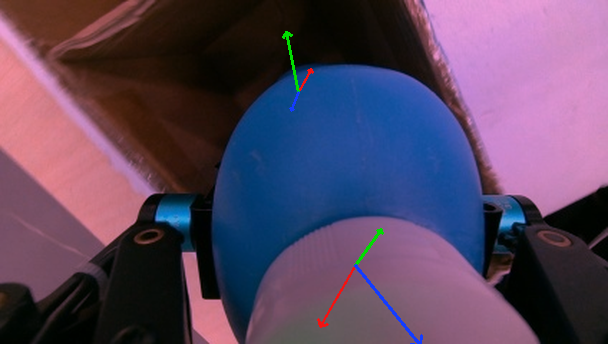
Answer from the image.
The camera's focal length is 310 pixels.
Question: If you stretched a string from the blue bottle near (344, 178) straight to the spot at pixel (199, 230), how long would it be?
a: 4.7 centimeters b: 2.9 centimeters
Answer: a

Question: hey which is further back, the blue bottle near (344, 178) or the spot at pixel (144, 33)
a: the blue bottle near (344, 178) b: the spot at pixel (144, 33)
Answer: b

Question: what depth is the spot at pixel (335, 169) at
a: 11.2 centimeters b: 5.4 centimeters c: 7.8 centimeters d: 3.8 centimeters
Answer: c

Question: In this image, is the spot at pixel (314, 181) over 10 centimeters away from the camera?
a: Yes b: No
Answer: b

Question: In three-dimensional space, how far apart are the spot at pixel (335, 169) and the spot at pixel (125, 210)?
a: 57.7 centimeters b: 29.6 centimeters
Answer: b

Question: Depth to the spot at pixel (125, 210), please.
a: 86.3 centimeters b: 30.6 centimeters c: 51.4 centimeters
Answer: b

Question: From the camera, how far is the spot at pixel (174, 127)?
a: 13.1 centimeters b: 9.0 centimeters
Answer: a

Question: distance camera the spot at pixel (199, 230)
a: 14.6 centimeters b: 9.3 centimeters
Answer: b

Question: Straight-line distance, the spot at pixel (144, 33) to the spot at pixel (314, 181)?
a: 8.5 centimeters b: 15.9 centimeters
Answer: a

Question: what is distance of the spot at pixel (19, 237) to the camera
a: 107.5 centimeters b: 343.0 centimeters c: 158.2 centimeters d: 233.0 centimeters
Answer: a

